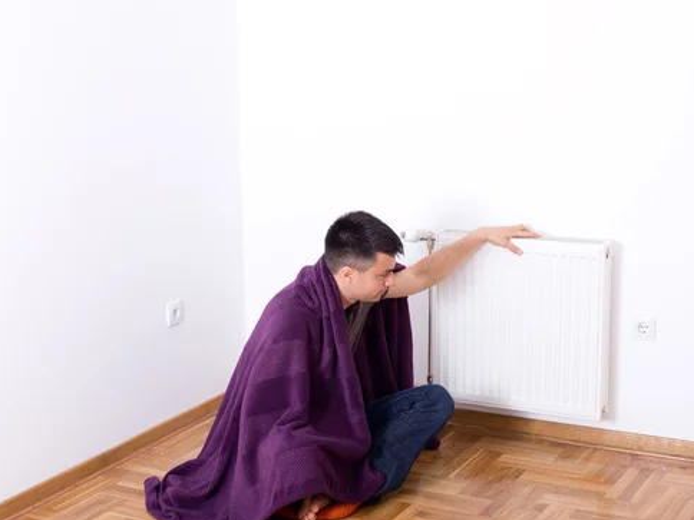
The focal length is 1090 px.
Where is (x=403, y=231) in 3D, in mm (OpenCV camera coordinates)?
(207, -105, 3994)

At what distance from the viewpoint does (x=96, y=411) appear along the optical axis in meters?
3.61

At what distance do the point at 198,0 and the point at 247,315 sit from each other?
4.10 ft

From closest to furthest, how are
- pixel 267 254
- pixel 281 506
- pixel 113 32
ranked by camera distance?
1. pixel 281 506
2. pixel 113 32
3. pixel 267 254

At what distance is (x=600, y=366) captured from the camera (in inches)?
141

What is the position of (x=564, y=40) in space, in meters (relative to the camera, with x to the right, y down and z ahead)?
(0.72, -0.73, 3.62)

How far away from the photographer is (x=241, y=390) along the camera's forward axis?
10.6ft

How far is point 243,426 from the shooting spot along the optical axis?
3137 mm

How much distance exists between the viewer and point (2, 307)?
320 centimetres

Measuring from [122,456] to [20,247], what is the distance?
0.88m

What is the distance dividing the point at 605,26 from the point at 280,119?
1.29 m

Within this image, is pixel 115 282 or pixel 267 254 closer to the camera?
pixel 115 282

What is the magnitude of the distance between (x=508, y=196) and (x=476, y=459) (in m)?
0.90

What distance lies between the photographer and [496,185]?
3.79 meters

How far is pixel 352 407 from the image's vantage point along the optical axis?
3.24m

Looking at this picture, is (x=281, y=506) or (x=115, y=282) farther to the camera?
(x=115, y=282)

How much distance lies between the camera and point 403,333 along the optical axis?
3660mm

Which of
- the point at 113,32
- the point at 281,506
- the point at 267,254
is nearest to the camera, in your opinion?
the point at 281,506

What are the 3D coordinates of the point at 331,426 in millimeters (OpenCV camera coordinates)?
(-44, 490, 3219)

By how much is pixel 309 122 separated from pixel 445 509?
62.9 inches

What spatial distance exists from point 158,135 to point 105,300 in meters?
0.62

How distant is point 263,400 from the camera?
315 cm
